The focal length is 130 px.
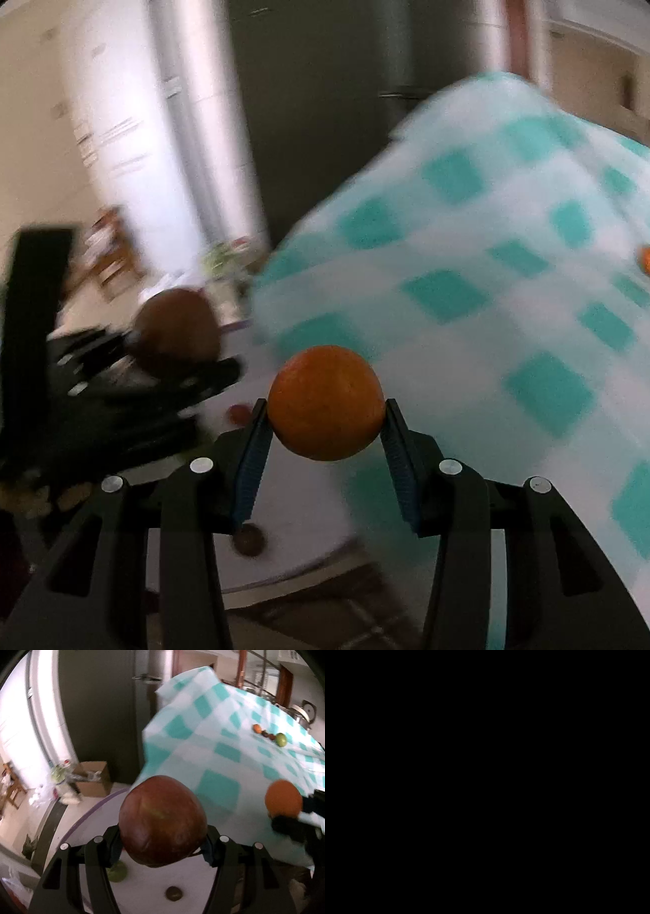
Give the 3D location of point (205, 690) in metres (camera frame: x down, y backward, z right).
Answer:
(-0.259, -0.263, 0.121)

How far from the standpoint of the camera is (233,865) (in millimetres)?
49

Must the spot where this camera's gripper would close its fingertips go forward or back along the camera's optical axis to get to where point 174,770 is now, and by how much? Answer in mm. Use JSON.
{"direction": "forward", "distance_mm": 52}

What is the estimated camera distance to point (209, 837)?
0.264 feet

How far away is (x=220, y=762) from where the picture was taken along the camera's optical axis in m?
0.206

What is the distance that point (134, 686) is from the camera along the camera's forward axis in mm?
504

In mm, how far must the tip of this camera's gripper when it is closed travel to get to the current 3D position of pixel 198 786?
68

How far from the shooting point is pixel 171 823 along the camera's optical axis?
0.070 m

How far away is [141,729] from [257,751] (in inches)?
25.79

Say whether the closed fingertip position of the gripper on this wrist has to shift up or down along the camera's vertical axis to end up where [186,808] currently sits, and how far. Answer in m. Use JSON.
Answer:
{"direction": "up", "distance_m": 0.019}

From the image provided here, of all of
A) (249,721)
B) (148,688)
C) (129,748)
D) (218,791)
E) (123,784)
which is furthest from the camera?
(123,784)

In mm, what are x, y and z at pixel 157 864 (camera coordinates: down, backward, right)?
(52, -68, -3)

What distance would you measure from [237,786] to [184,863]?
0.245m

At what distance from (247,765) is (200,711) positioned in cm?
17.7

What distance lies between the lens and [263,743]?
0.316 meters

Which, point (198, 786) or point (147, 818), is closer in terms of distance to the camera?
point (147, 818)

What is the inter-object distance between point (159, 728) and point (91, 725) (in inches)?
27.98

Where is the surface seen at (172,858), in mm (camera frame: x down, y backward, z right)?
(46, -67, 6)

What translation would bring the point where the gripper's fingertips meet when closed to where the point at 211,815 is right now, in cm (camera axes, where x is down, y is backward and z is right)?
(0.4, -0.9, 6.0)

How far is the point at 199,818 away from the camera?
8.0cm

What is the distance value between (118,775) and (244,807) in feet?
3.377

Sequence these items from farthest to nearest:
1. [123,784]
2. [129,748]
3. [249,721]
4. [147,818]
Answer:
[123,784], [129,748], [249,721], [147,818]

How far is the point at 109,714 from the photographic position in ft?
2.087

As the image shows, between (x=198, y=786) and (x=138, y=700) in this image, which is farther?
(x=138, y=700)

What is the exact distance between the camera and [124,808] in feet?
0.293

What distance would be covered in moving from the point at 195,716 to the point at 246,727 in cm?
26.8
